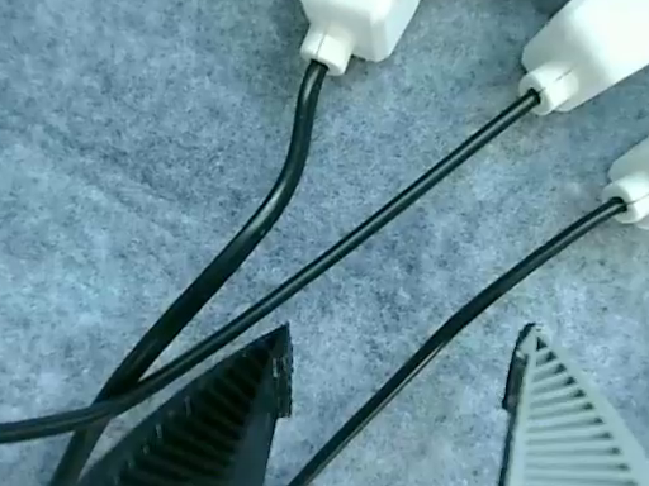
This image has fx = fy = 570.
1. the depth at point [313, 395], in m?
0.138m.
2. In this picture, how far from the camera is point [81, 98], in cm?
13.3cm.
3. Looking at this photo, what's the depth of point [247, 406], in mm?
104mm.
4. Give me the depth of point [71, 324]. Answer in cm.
13.3cm.
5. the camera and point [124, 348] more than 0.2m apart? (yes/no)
No.
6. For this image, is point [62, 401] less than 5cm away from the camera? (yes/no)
No.
